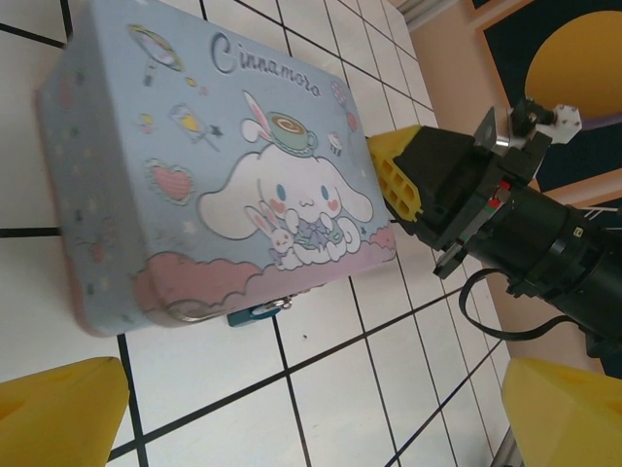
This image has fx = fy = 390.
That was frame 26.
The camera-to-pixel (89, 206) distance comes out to 0.15 m.
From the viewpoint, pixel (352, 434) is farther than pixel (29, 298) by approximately 0.12 m.
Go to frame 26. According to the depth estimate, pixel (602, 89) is 0.58 m from the camera.
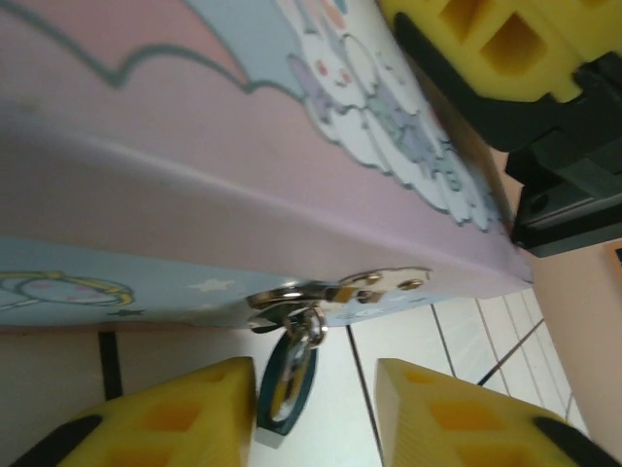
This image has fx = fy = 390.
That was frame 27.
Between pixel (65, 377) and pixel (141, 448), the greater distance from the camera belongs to pixel (65, 377).
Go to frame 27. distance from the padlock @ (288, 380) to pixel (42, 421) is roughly 0.05 m
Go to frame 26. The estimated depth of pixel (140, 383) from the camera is 0.18 m.
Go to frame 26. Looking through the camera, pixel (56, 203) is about 0.17 m away.
